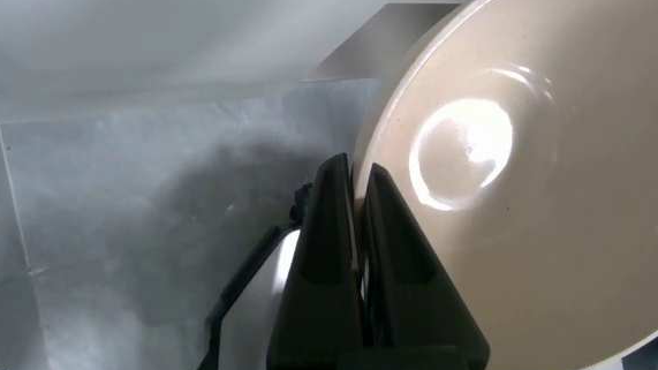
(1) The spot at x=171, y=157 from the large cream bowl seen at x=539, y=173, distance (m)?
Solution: Approximately 0.586 m
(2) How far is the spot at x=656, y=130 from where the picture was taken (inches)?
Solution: Approximately 6.8 in
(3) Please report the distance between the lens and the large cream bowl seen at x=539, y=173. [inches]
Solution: Approximately 8.2 in
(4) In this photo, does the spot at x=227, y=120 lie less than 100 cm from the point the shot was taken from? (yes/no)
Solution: Yes
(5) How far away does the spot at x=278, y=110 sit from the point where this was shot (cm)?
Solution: Approximately 71.9 cm
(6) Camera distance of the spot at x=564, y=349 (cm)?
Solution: Approximately 17.4 cm
